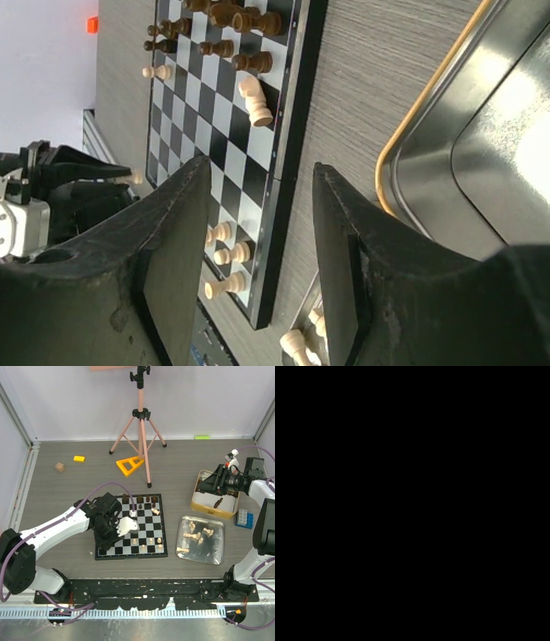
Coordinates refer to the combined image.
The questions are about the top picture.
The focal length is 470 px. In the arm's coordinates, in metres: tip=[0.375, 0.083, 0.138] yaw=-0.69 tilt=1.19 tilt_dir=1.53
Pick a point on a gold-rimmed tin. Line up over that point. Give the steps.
Gold-rimmed tin: pixel (545, 138)
Where the gripper would land: (484, 147)
Gap right in the image ≈ 0.027 m
Gap up in the image ≈ 0.007 m
Image right, in the arm's axes = (cos(yaw), sin(yaw)) = (cos(-0.69), sin(-0.69)) = (0.771, -0.637)
Image up, in the arm's axes = (-sin(yaw), cos(yaw)) = (0.637, 0.771)
Move = gap right × image right + gap up × image up = 0.027 × (0.771, -0.637) + 0.007 × (0.637, 0.771) = (0.025, -0.012) m
New position = tip + move = (0.375, 0.083) + (0.025, -0.012) = (0.400, 0.071) m
Distance to move = √(0.025² + (-0.012)²) = 0.028 m
Lined up before moving (within 0.02 m)? 0.028 ≥ 0.02, so no
